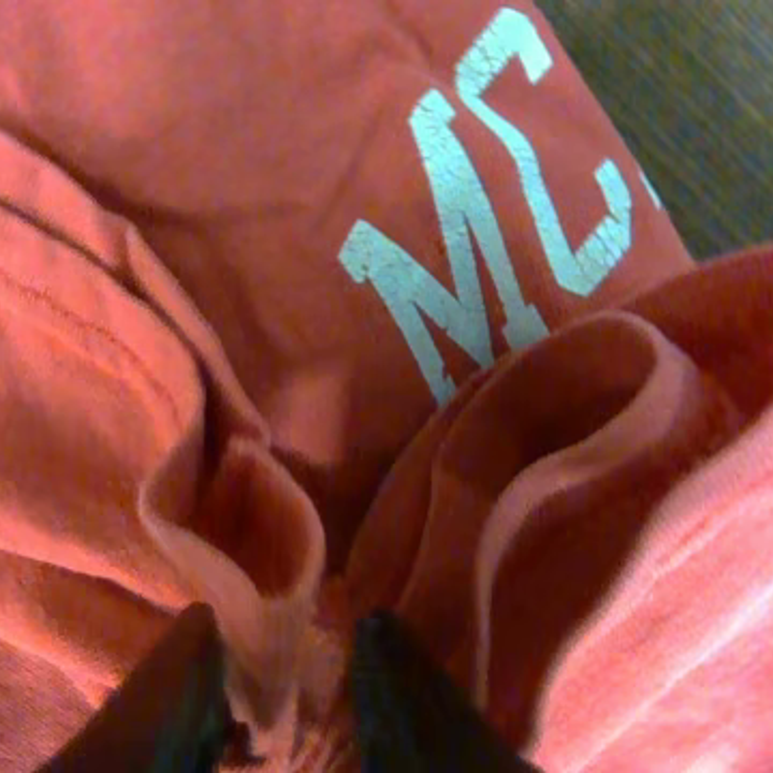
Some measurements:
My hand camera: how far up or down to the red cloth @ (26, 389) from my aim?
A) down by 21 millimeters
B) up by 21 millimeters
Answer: B)
